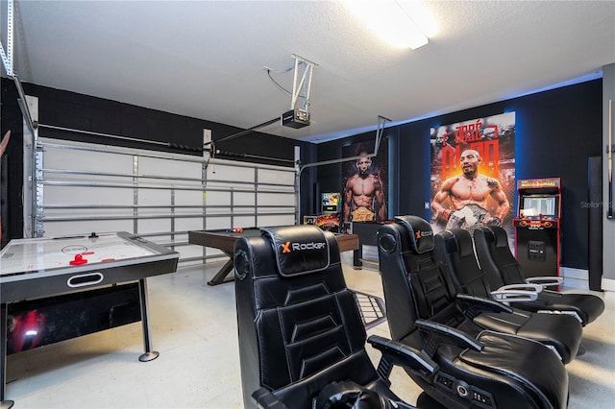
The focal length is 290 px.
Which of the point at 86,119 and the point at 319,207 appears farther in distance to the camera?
the point at 319,207

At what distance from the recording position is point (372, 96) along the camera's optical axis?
484 centimetres

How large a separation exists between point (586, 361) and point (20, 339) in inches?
167

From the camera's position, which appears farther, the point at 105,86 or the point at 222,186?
the point at 222,186

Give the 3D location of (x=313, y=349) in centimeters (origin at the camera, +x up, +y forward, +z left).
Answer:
(-62, 124, -3)

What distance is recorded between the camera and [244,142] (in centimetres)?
677

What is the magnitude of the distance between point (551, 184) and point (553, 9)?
2420 millimetres

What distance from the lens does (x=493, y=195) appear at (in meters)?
5.04

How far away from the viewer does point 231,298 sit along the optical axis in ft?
12.7

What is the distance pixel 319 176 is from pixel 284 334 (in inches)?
285

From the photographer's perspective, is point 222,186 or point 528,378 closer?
point 528,378

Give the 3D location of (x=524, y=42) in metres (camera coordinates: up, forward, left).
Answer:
(1.81, 3.22, -2.42)

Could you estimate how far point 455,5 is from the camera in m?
2.64

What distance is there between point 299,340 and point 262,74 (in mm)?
3694

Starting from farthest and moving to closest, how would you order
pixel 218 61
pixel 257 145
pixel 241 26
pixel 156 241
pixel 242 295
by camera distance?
pixel 257 145 > pixel 156 241 > pixel 218 61 > pixel 241 26 > pixel 242 295

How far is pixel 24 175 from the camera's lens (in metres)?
4.20

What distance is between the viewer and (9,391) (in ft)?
6.50

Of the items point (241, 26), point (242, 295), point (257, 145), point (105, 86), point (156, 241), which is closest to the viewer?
point (242, 295)

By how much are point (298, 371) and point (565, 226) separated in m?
5.13

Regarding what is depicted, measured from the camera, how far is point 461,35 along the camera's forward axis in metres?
3.09

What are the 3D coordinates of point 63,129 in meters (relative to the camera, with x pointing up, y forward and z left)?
(1.19, 4.56, 3.85)

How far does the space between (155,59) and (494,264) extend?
14.7ft

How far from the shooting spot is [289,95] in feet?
15.4
